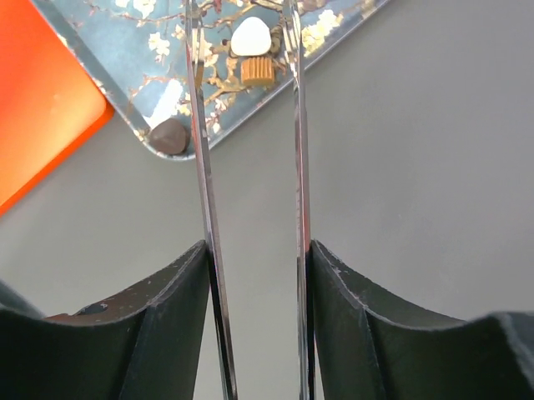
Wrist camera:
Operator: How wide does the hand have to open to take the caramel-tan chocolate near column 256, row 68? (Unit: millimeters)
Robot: 28 mm
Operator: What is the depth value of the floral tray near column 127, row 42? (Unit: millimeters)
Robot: 307 mm
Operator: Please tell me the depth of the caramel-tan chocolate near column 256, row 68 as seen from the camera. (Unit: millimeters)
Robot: 274 mm
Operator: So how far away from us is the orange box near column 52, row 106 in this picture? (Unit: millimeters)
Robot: 323 mm
